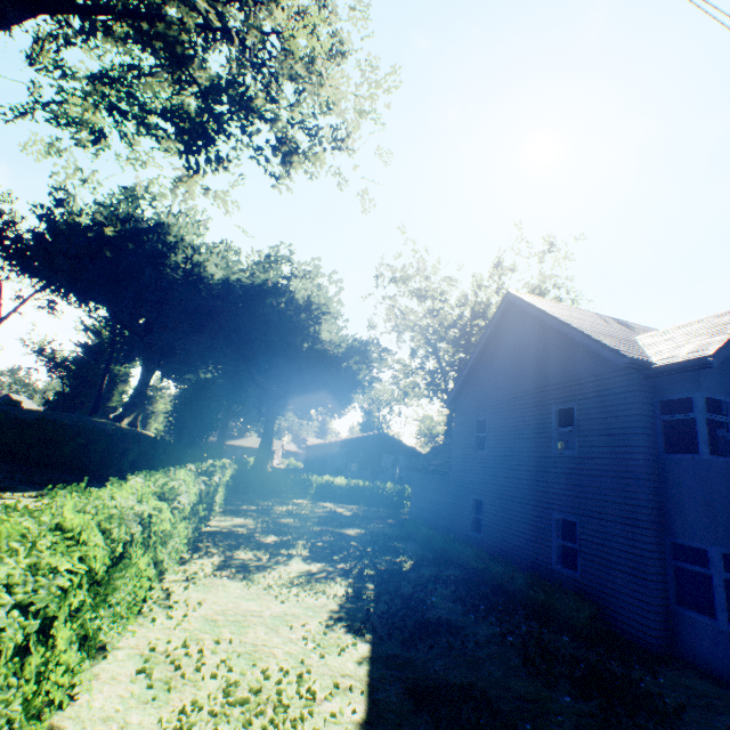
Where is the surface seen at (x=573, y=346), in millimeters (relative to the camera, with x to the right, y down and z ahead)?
(7089, -641, 12430)

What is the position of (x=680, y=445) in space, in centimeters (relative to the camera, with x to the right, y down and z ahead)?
(810, 207, 938)

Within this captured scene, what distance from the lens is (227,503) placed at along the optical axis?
70.7 ft

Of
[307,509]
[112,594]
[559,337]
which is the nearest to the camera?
[112,594]

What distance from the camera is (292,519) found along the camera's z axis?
1922 cm

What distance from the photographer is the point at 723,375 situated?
30.3ft

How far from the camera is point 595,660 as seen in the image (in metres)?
7.52

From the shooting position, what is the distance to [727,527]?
26.9 feet

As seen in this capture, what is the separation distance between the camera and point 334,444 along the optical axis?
36.2 meters

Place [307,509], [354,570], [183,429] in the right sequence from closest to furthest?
[354,570] < [307,509] < [183,429]

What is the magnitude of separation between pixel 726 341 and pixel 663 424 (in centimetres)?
254

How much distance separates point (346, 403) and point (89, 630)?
3822 cm

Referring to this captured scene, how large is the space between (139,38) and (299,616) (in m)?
12.4

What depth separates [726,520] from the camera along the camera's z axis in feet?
27.0

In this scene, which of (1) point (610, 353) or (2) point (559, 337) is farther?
(2) point (559, 337)

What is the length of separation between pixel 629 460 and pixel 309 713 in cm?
945

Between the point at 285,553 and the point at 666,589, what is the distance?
1073cm

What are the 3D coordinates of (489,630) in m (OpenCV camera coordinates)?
(2.90, 6.16, 8.48)

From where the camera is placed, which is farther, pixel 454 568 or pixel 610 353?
pixel 454 568

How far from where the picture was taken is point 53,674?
371 centimetres

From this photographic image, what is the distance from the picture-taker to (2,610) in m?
2.45

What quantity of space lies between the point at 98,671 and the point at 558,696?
7.22 m

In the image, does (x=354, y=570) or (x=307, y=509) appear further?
(x=307, y=509)
